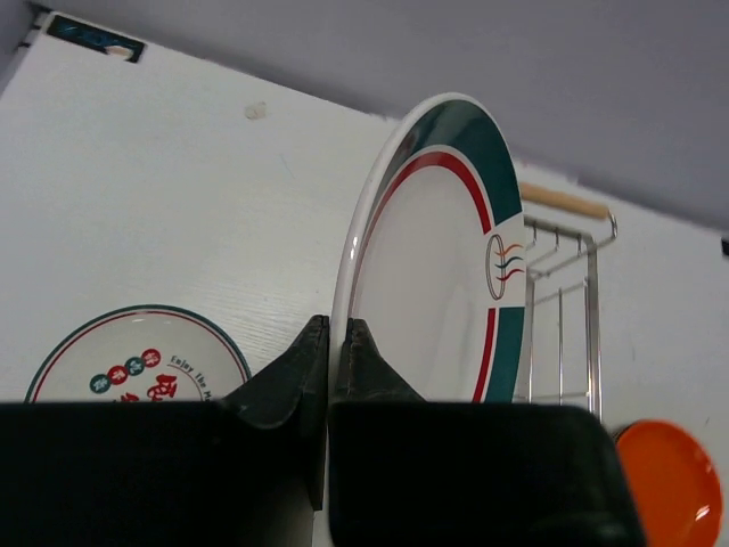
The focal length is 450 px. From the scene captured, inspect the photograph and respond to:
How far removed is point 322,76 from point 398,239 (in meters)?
0.446

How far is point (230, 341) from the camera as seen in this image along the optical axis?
0.451 meters

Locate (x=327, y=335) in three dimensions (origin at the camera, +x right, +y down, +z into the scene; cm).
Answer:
(-0.8, 1.6, 12.5)

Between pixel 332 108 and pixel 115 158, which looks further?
pixel 332 108

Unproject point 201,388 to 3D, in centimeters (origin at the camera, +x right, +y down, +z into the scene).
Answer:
(-15.3, 10.8, 43.9)

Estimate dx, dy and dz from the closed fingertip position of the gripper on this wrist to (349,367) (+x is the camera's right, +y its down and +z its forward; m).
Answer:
(0.004, 0.003, -0.051)

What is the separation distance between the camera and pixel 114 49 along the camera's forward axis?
0.543 m

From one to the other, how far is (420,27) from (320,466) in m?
0.500

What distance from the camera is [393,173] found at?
0.169 meters

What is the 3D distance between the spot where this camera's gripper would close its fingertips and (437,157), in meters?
0.107

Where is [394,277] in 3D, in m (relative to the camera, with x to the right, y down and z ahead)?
(0.018, 0.000, 0.205)

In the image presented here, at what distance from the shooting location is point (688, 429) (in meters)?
0.564

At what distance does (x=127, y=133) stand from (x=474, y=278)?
0.449 metres

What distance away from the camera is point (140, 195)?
495mm

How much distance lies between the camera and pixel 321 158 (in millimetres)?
562

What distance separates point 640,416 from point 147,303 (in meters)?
0.598

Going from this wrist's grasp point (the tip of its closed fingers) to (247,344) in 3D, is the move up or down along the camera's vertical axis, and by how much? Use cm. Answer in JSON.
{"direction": "down", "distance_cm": 5.4}

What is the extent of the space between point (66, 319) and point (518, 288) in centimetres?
42.2

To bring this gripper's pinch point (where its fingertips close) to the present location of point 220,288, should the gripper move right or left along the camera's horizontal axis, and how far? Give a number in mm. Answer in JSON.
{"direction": "left", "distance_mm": 141}

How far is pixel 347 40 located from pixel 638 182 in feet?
1.491

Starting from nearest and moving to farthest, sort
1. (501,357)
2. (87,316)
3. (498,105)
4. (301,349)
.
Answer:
1. (301,349)
2. (501,357)
3. (87,316)
4. (498,105)

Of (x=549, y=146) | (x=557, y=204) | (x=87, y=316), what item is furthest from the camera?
(x=549, y=146)

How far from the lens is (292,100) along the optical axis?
0.578 m

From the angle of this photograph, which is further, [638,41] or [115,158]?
[115,158]

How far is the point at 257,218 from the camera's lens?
519 millimetres

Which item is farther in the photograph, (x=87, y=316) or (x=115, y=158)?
(x=115, y=158)

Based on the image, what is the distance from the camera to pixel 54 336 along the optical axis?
0.433m
